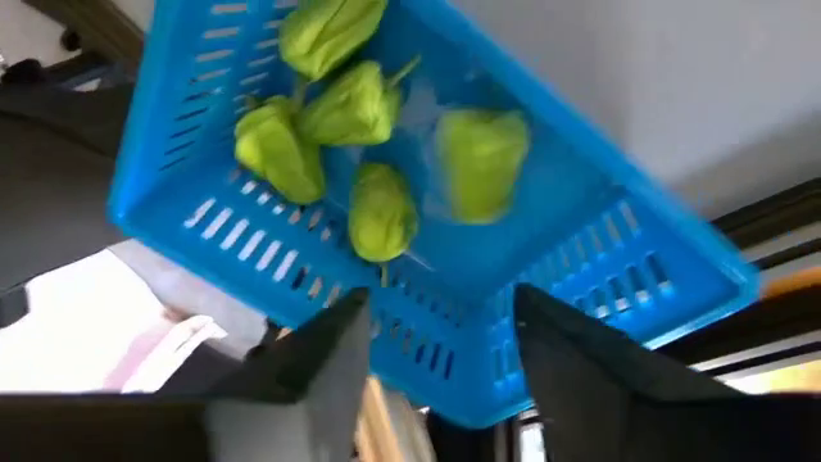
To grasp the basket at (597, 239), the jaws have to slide right.
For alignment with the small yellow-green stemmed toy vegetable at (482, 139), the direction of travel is right.
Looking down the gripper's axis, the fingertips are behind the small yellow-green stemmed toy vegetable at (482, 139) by 4.2 cm.
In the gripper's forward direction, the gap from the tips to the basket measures 5.3 cm.
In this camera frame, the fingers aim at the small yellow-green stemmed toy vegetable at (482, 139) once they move up.
